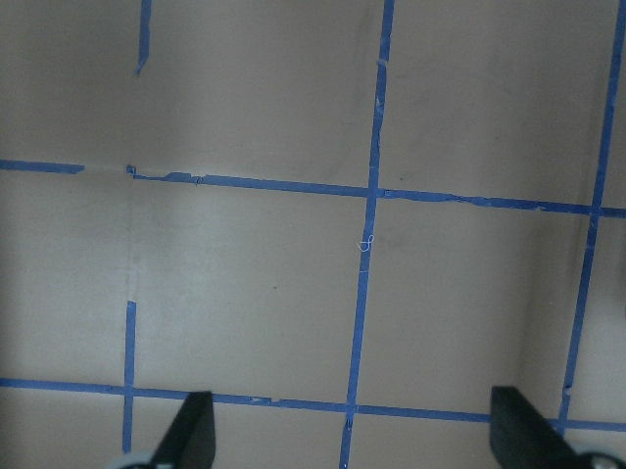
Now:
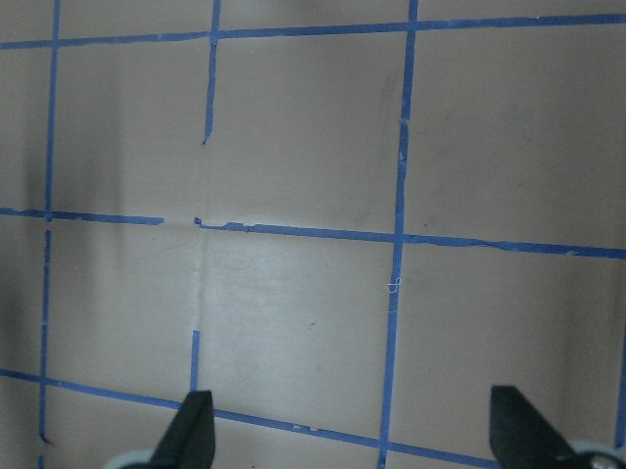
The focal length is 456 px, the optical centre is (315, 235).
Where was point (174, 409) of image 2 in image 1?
[107, 394]
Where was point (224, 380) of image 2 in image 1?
[169, 356]
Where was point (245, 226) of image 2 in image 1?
[194, 177]
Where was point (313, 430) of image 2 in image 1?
[273, 401]
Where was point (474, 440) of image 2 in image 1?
[443, 395]
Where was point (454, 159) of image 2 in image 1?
[432, 108]
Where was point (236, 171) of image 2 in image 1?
[181, 110]
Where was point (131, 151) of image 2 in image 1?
[34, 77]
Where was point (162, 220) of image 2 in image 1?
[81, 168]
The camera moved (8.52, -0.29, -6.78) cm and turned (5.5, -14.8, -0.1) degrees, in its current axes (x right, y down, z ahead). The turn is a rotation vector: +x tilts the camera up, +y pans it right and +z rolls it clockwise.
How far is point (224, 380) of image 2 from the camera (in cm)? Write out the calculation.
Same point in image 1: (169, 356)
Lens distortion: small
With the camera's turn undone = (169, 356) rotated by (-5.5, 14.8, 0.1) degrees = (289, 397)
Shift in x = 289 - 224 = 65 px
Pixels from centre = 289 - 315 = -26 px
Depth = (focal length * move right - pixels from centre * move ahead) / shift = (456 * 8.52 - (-26) * (-6.78)) / 65 = (3885.12 - 176.28) / 65 = 3708.84 / 65 = 57.1 cm
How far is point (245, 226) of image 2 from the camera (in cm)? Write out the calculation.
Same point in image 1: (194, 177)
Lens distortion: small
With the camera's turn undone = (194, 177) rotated by (-5.5, 14.8, 0.1) degrees = (315, 222)
Shift in x = 315 - 245 = 70 px
Pixels from centre = 315 - 315 = 0 px
Depth = (focal length * move right - pixels from centre * move ahead) / shift = (456 * 8.52 - 0 * (-6.78)) / 70 = (3885.12 - 0) / 70 = 3885.12 / 70 = 55.5 cm
